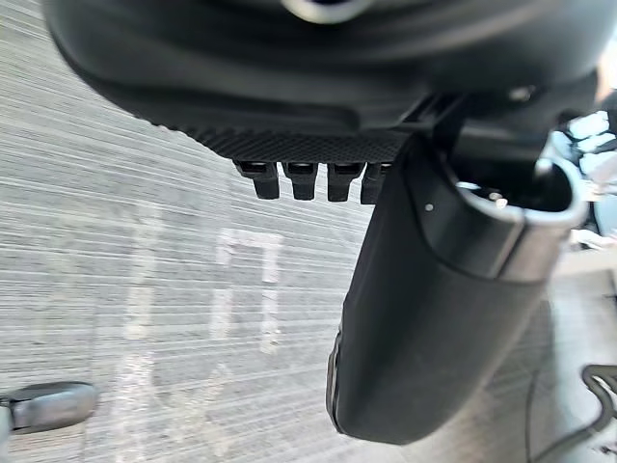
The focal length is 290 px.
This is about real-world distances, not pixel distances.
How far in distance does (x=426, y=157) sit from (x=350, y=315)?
3.8cm

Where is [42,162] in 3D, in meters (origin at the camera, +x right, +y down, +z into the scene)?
(-0.488, -0.148, 0.493)

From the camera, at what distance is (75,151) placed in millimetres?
526

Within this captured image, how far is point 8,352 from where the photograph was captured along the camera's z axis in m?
0.42

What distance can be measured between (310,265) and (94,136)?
1.786 ft

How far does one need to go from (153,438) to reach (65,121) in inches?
23.55

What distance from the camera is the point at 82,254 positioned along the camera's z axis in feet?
1.65

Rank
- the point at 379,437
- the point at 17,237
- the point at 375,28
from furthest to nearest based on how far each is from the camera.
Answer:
1. the point at 17,237
2. the point at 379,437
3. the point at 375,28

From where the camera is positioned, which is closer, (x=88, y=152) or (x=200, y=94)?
(x=200, y=94)

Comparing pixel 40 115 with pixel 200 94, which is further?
pixel 40 115

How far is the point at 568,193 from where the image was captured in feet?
0.16

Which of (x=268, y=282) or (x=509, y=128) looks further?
(x=268, y=282)

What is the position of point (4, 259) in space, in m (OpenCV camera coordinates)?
(-0.498, 0.019, 0.438)

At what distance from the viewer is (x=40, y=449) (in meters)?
0.41

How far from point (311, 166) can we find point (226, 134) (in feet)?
0.16

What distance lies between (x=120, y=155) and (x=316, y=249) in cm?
49.7

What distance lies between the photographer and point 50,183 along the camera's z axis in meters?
0.49

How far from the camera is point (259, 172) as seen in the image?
11.9 centimetres

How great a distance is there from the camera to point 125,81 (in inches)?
1.76

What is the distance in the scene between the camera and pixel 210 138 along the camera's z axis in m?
0.08

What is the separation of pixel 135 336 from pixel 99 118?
16.86 inches

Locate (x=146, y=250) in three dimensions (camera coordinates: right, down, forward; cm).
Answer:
(-34.6, 0.6, 56.2)

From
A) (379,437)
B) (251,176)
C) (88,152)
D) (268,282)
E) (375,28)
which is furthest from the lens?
(268,282)
